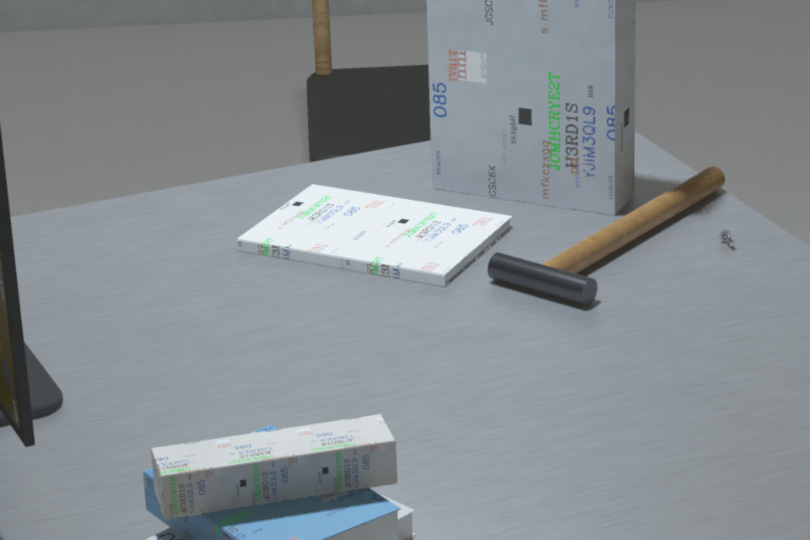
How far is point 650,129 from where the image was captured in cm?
501.9

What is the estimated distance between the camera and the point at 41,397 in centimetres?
209.1

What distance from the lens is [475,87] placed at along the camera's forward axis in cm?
246.4

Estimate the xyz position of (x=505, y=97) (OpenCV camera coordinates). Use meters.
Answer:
(0.104, -0.177, 2.453)

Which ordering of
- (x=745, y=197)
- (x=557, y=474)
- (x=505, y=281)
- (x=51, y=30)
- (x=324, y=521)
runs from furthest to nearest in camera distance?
(x=51, y=30)
(x=745, y=197)
(x=505, y=281)
(x=557, y=474)
(x=324, y=521)

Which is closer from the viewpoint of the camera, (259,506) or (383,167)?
(259,506)

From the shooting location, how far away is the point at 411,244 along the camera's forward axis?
2.369 m

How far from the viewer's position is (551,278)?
2259 millimetres

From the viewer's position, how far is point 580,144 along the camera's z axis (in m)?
2.436

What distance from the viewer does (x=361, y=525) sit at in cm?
178.2

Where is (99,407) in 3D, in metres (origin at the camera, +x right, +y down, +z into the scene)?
(-0.268, 0.121, 2.092)

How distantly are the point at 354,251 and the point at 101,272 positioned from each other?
9.90 inches

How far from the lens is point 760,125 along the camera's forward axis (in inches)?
197.64

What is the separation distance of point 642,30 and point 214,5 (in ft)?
3.393

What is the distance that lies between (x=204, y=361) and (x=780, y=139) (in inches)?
116.25

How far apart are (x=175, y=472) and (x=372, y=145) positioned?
1950mm

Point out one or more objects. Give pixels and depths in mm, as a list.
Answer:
- box (273, 466): 1799 mm
- book (376, 234): 2394 mm

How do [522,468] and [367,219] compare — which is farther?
[367,219]
